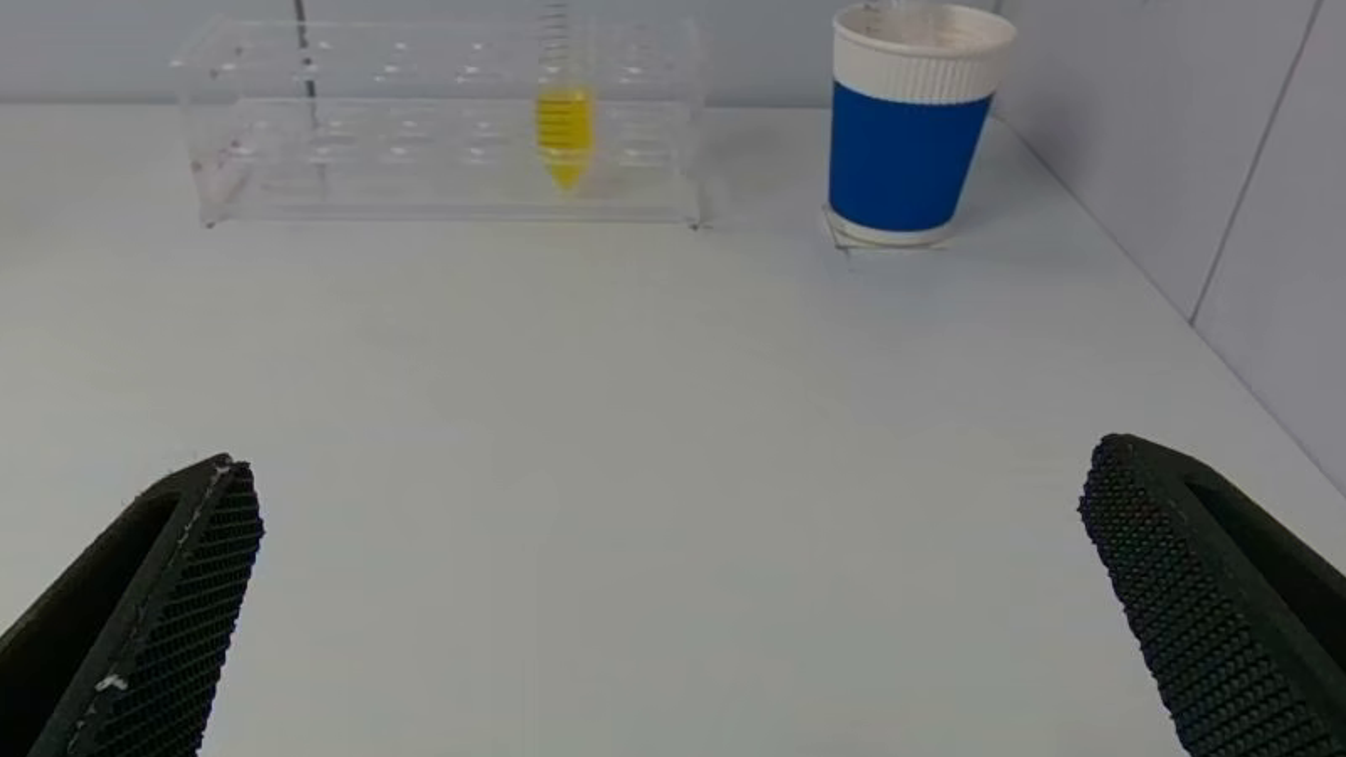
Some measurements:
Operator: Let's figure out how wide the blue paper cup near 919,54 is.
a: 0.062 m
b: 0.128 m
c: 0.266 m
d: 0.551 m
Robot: a: 0.062 m
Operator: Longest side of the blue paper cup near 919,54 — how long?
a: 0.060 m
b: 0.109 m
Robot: b: 0.109 m
